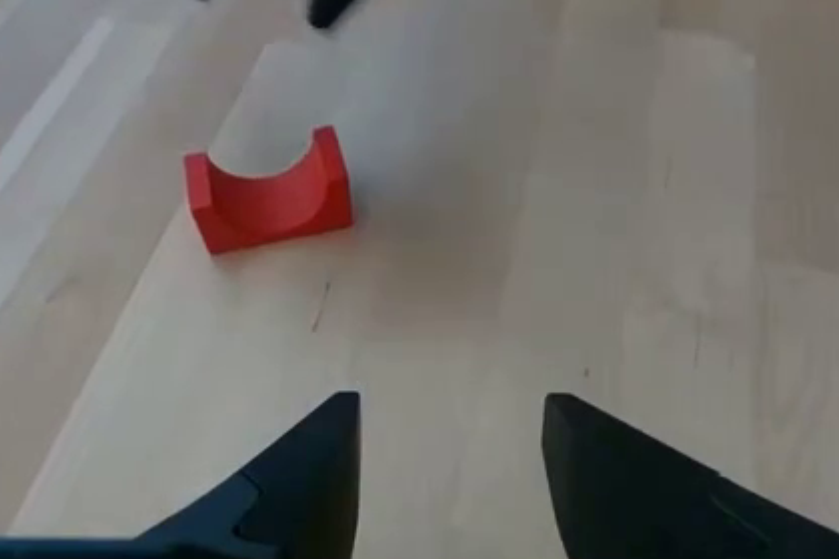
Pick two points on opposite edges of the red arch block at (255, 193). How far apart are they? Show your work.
Physical size ~ 5.9 cm
Edge pixels: (192, 207), (346, 174)
Apparent size = sqrt((346 - 192)**2 + (207 - 174)**2) = 157 px
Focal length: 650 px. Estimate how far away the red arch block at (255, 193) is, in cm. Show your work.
Depth = focal length * physical size / apparent size = 650 * 5.9 / 157 = 24.4 cm
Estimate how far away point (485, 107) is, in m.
0.30
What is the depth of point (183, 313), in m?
0.25
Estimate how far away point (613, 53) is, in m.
0.31
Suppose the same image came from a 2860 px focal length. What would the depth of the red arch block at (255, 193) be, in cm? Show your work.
Depth = focal length * physical size / apparent size = 2860 * 5.9 / 157 = 107.5 cm
